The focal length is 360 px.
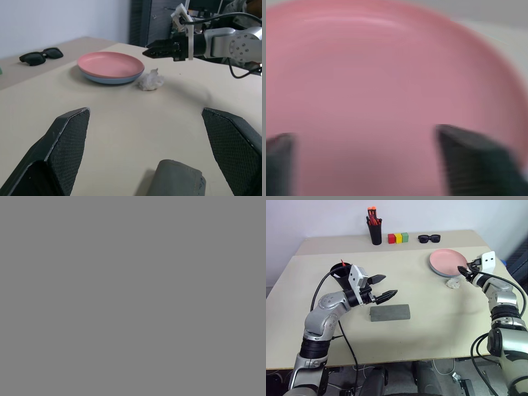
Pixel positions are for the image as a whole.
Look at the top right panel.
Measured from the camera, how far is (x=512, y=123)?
23.7 centimetres

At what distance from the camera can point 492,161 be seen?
0.08 m

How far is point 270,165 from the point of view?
74 millimetres

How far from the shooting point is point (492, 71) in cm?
27.9

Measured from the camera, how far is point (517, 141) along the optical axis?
219mm

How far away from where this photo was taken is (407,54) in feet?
0.96
